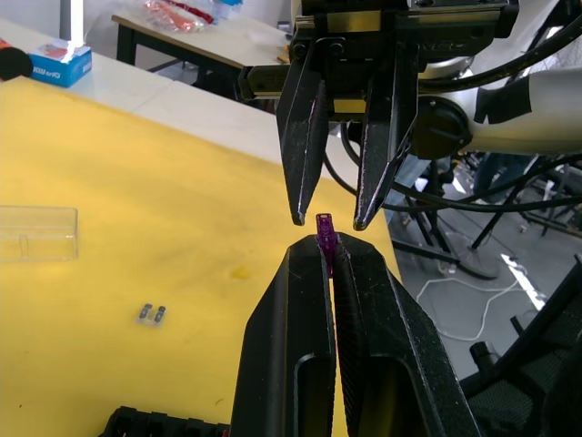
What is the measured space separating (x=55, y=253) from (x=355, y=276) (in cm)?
28.3

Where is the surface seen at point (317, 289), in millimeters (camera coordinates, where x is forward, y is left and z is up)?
(71, -6, -15)

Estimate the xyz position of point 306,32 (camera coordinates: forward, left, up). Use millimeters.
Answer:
(140, -7, 70)

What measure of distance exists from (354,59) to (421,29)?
2.6 cm

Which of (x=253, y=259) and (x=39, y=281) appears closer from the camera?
(x=39, y=281)

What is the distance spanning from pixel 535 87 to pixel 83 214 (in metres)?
0.38

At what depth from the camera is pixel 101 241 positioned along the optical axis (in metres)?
0.30

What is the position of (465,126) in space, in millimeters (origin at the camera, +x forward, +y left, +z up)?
(276, -135, 65)

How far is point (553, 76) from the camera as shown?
263 mm

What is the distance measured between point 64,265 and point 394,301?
0.922 ft

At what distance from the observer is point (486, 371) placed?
26.21 inches

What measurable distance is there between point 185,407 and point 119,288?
10.5cm

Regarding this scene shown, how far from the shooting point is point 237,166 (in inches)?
18.77

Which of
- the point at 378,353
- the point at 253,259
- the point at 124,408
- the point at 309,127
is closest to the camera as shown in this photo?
the point at 378,353

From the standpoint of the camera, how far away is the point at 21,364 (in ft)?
0.69

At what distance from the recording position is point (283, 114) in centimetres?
12.7

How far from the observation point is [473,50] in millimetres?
139

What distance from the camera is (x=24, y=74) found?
47.7cm

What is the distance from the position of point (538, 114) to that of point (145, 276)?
32.4 centimetres

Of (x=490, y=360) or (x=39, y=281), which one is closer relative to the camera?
(x=39, y=281)

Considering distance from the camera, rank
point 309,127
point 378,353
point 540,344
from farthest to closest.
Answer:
1. point 540,344
2. point 309,127
3. point 378,353

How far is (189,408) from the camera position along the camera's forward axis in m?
0.21

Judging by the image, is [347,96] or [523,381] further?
[523,381]
